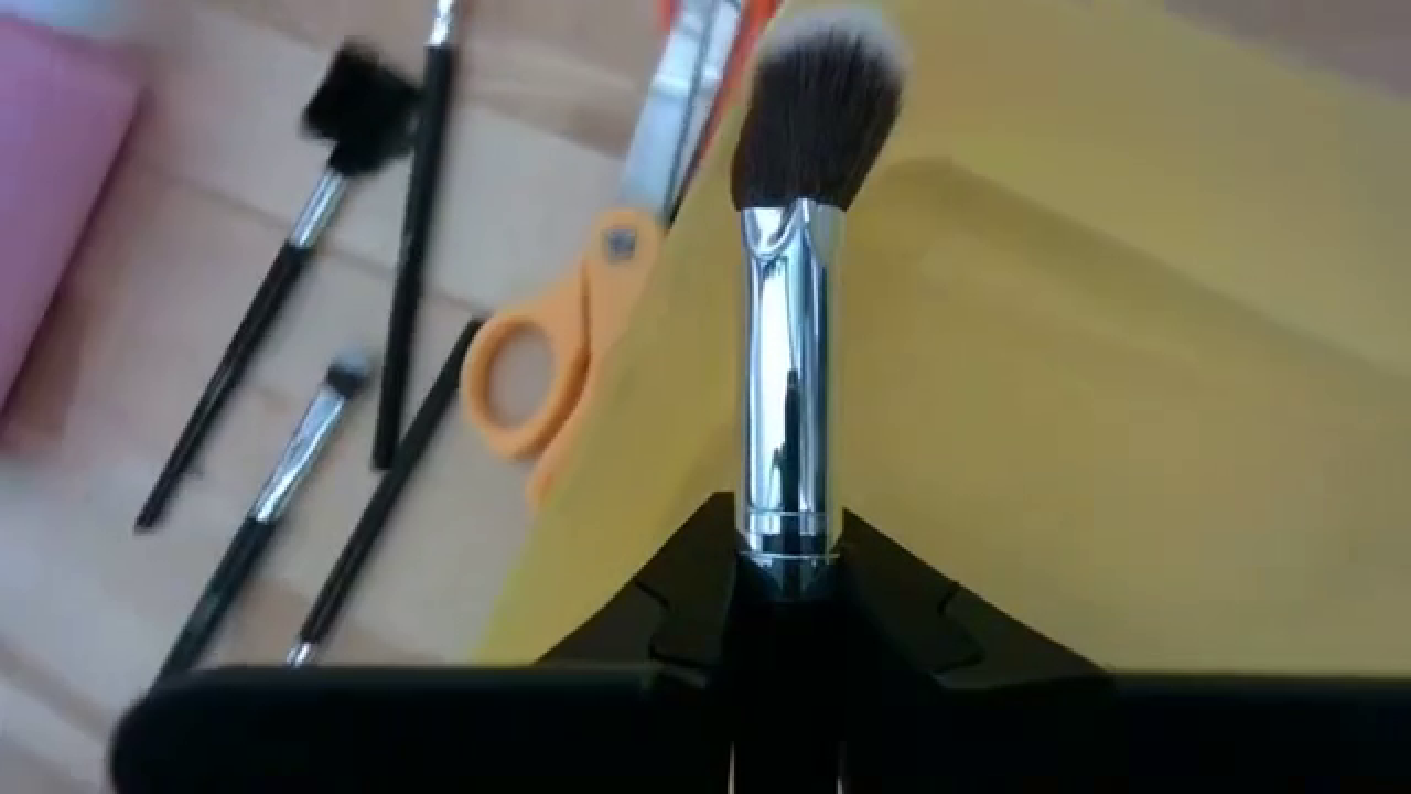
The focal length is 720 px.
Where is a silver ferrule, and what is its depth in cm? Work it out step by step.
Position in the image: (790, 232)
Edges: (785, 598), (791, 204)
Span in pixels = sqrt((791 - 785)^2 + (598 - 204)^2) = 394 px
Physical span ≈ 4.5 cm
Depth = focal length * physical span / span in pixels = 720 * 4.5 / 394 = 8.2 cm
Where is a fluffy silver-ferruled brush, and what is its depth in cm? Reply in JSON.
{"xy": [830, 73], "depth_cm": 8.1}
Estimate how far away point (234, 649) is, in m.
0.209
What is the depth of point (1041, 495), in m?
0.146
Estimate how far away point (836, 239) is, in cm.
8.5
